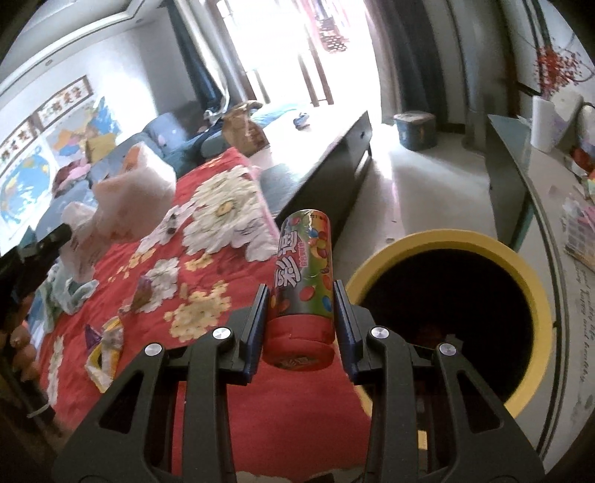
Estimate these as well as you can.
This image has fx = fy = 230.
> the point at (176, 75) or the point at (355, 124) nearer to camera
Between the point at (176, 75) and the point at (355, 124), the lens is nearest to the point at (355, 124).
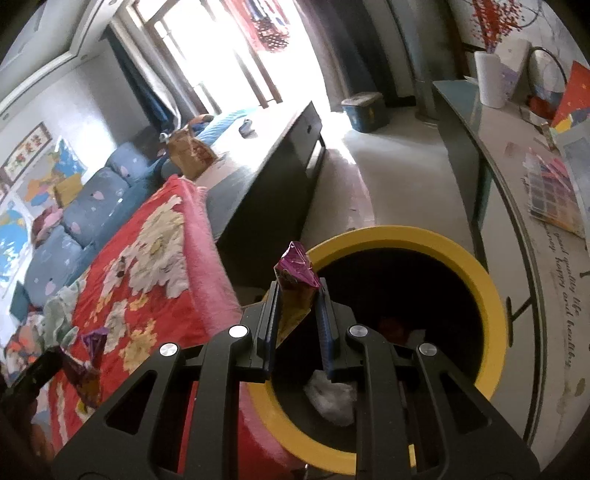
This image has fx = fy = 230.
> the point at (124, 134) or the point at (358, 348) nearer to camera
Between the point at (124, 134) and the point at (358, 348), the lens is nearest to the point at (358, 348).
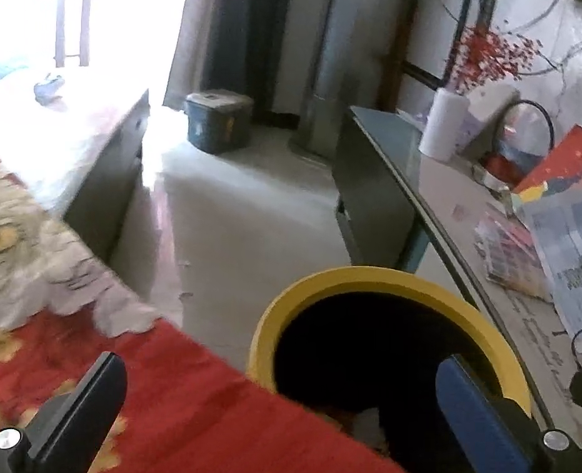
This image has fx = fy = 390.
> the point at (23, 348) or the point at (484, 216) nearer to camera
Between the point at (23, 348) and the point at (484, 216), the lens is nearest to the point at (23, 348).
